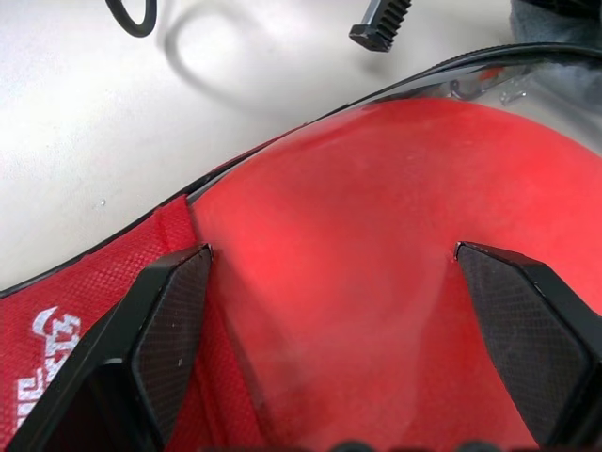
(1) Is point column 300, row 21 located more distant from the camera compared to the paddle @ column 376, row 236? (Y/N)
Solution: Y
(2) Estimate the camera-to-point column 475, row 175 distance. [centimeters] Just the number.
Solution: 11.4
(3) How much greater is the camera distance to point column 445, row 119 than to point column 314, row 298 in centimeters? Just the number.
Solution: 2.6
